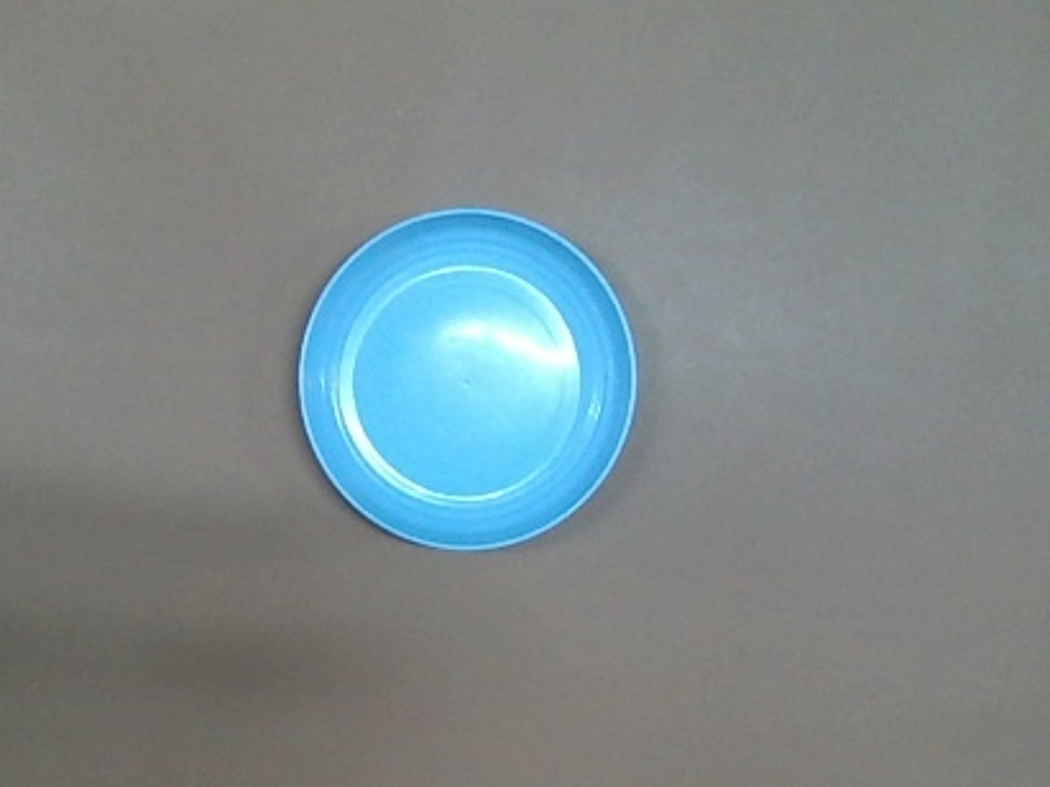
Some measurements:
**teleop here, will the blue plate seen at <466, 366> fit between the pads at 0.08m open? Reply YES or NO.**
NO

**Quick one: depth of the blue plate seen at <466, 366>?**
59.5cm

